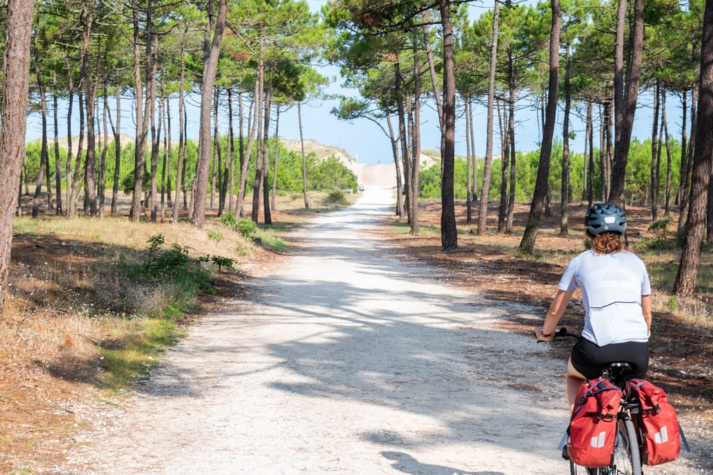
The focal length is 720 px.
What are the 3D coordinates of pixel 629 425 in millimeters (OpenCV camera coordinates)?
(1581, 1090, 4283)

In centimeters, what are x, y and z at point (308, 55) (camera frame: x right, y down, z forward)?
(-239, -903, 3535)

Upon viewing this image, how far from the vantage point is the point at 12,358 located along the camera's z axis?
26.1ft

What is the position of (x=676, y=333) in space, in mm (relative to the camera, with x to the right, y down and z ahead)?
(4815, 1436, 11123)

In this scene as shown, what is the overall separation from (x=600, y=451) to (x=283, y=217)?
47460 millimetres

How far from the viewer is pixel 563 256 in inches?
875

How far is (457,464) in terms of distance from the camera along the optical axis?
5749 mm

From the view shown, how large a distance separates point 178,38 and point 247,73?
23.1 feet

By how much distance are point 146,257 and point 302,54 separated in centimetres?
2140

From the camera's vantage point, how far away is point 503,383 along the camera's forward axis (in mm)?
8390

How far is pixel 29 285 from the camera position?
1138cm

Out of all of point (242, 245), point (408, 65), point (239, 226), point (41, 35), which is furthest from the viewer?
point (408, 65)

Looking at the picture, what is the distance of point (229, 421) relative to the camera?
6.82 metres

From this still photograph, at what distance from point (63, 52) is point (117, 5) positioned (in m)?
6.26

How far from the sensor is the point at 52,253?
579 inches

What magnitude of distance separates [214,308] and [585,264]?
9.50m

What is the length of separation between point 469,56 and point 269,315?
2720 centimetres

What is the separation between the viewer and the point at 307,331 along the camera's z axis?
11.2m

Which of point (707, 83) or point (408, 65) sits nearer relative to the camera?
point (707, 83)

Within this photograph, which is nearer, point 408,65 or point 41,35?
point 41,35

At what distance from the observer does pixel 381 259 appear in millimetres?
22663

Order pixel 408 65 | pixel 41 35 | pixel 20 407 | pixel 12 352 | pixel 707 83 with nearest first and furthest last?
pixel 20 407
pixel 12 352
pixel 707 83
pixel 41 35
pixel 408 65

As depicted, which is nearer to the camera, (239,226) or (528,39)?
(239,226)
